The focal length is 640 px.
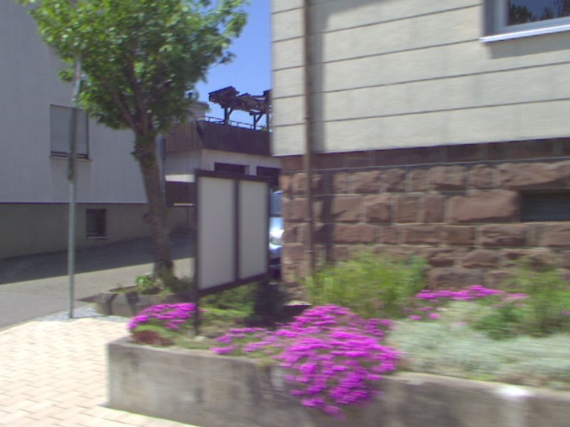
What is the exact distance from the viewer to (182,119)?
891 centimetres

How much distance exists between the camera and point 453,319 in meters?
4.48

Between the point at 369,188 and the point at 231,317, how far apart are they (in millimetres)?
1946

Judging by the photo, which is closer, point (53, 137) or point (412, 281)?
point (412, 281)

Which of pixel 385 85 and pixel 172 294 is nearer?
pixel 385 85

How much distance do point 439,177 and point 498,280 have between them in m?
1.01

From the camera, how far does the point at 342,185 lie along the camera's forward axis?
6.41 metres

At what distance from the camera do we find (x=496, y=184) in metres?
5.64

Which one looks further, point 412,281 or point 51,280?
point 51,280

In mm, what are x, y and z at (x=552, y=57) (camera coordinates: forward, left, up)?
(5363, -2178, 1218)

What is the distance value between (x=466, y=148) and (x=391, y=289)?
1.70 meters

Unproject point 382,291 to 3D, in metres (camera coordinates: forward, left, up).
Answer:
(4.57, -0.68, -0.53)

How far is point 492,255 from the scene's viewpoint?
5648 millimetres

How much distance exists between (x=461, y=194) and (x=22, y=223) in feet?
40.9

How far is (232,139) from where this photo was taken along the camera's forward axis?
26.7 metres

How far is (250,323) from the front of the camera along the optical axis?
512cm

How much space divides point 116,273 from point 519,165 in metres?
8.59

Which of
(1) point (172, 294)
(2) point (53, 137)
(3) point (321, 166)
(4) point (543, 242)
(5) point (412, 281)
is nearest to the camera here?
(5) point (412, 281)

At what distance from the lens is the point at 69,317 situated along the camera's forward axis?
26.3 ft

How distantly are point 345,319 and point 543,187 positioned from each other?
6.85 ft

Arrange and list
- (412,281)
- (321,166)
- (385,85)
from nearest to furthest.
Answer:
(412,281)
(385,85)
(321,166)

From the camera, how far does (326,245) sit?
257 inches

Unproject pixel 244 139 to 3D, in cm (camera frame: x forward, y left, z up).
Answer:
(2740, 174, 304)
